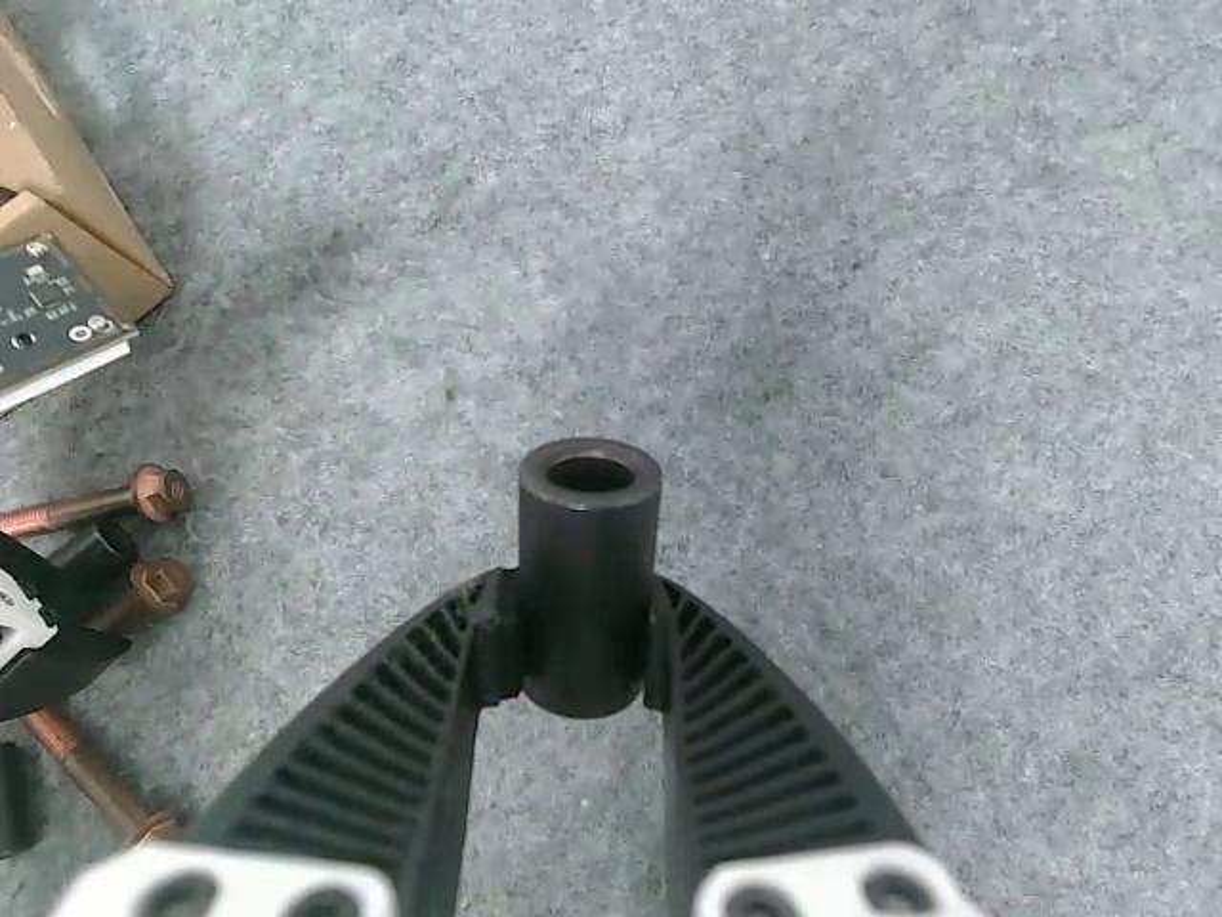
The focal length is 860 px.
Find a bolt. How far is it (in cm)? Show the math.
Location: (163, 583)
Endpoints: (120, 632), (179, 562)
Apparent span = sqrt((179 - 120)^2 + (632 - 562)^2) = 92 px
Physical span ≈ 3.1 cm
Distance from the camera = focal length * physical span / apparent span = 860 * 3.1 / 92 = 29.0 cm
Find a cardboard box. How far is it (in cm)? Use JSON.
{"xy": [65, 199], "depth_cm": 26.1}
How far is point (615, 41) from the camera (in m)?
0.33
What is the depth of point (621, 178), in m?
0.32
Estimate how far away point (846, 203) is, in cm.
30.5
